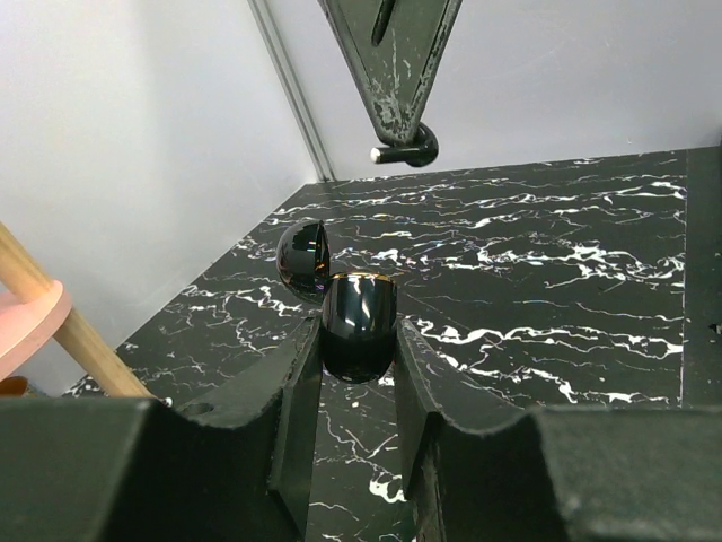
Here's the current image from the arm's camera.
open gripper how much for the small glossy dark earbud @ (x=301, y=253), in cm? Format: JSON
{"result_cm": 1.6}

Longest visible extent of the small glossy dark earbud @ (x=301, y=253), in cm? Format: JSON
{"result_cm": 2.4}

